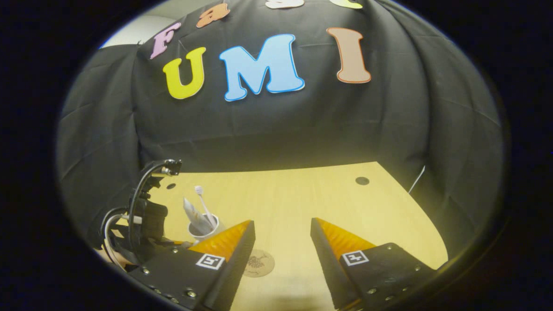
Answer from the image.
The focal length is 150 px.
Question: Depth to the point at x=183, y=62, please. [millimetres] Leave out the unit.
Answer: 576

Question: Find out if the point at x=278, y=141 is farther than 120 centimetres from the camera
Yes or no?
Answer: No.

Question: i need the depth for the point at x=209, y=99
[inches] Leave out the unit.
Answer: 25.9

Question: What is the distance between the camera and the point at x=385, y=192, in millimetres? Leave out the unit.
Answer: 397

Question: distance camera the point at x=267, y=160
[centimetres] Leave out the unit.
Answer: 70.8

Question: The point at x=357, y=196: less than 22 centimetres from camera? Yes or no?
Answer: No.

